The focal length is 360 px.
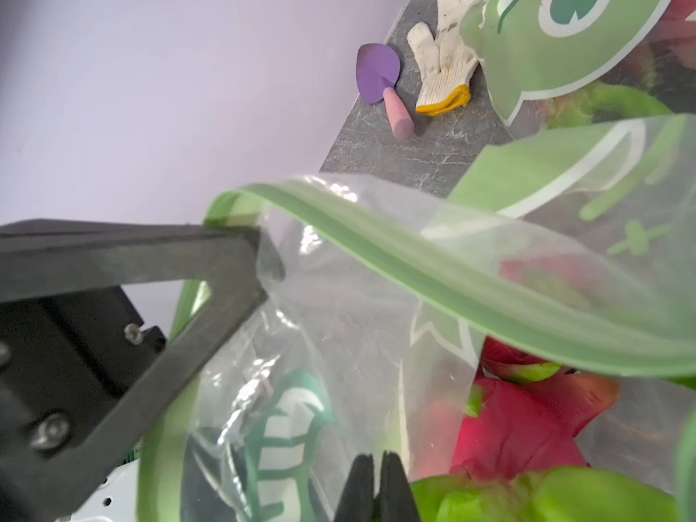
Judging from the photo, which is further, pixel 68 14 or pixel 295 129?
pixel 295 129

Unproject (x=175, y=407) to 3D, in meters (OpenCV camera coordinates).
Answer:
(-0.049, 0.040, 0.105)

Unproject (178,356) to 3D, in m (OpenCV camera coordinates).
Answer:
(-0.042, 0.023, 0.093)

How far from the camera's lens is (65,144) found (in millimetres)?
456

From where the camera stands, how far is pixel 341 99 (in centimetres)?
58.1

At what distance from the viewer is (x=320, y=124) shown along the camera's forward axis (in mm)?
584

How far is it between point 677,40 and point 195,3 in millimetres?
485

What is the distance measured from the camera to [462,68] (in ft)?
1.31

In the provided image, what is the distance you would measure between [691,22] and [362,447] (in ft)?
0.83

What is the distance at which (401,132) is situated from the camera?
41.9 centimetres

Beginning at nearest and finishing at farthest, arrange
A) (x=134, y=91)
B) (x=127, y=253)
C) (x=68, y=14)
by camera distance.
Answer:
(x=127, y=253) → (x=68, y=14) → (x=134, y=91)

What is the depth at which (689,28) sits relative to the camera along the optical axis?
176 millimetres

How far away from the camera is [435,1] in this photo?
1.572ft

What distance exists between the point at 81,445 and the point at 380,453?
0.09m

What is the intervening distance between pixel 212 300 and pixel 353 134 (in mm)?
474

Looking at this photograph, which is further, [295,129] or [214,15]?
[295,129]

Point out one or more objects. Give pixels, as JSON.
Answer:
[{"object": "dragon fruit", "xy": [516, 433]}]

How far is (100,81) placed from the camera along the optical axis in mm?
445
